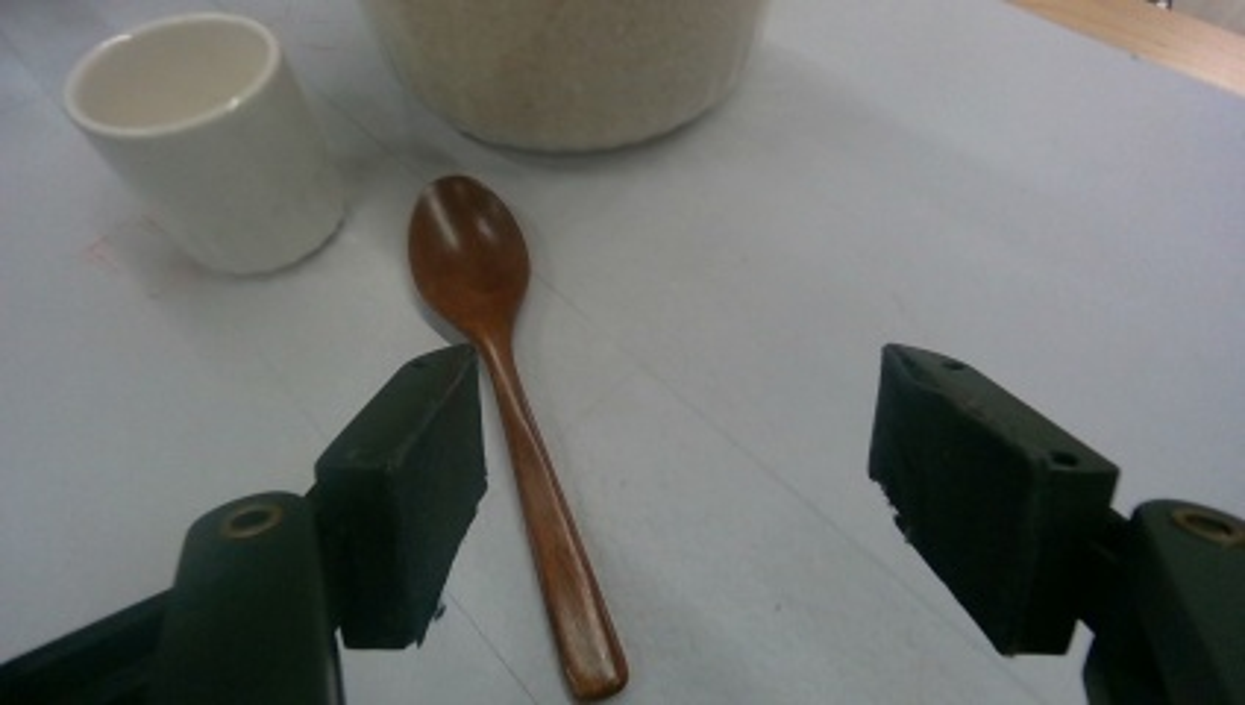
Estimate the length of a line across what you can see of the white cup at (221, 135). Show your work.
True size ≈ 6.2 cm
Opposite edges: (142, 200), (292, 78)
Size in pixels = sqrt((292 - 142)^2 + (200 - 78)^2) = 193 px
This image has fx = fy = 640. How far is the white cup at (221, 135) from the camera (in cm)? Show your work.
Distance = focal length * true size / size in pixels = 640 * 6.2 / 193 = 20.6 cm
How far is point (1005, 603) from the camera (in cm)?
7.2
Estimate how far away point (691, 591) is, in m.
0.18
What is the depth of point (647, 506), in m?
0.19
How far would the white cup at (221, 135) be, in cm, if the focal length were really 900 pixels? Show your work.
Distance = focal length * true size / size in pixels = 900 * 6.2 / 193 = 28.9 cm
